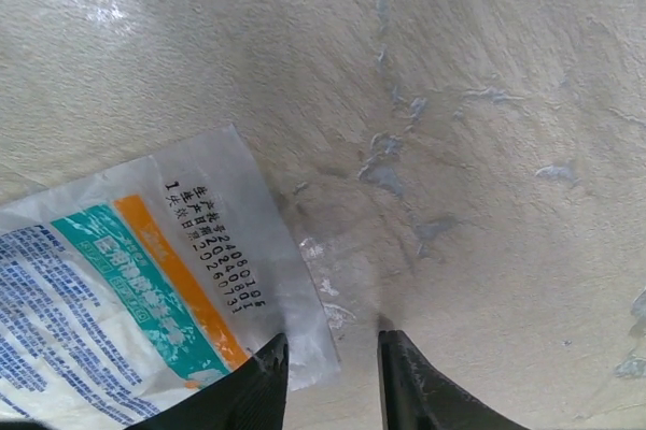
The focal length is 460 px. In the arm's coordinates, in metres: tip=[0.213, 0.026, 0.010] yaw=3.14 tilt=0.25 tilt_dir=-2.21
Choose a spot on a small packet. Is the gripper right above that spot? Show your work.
Small packet: pixel (98, 296)
Spot straight below the gripper: (341, 332)
Offset right in the image ≈ -0.065 m
Offset up in the image ≈ 0.027 m
Image right, in the arm's axes = (cos(yaw), sin(yaw)) = (cos(3.14), sin(3.14)) = (-1.000, 0.002)
Image up, in the arm's axes = (-sin(yaw), cos(yaw)) = (-0.002, -1.000)
Move = offset right * image right + offset up * image up = -0.065 * (-1.000, 0.002) + 0.027 * (-0.002, -1.000) = (0.065, -0.027) m
Target = tip + move = (0.213, 0.026) + (0.065, -0.027) = (0.278, -0.001) m
Length of the move = sqrt(0.065^2 + (-0.027)^2) = 0.070 m
Lined up (within 0.02 m)? 0.070 >= 0.02, so no
